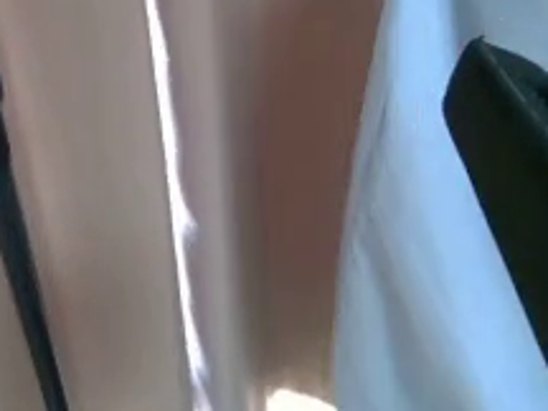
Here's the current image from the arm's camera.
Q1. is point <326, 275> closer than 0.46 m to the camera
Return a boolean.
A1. false

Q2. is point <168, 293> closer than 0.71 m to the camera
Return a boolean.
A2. false

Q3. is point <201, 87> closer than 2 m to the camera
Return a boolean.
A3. true

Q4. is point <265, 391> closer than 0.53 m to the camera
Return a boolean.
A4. false

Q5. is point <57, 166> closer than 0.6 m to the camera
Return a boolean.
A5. false

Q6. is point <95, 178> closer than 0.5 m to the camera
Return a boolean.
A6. false

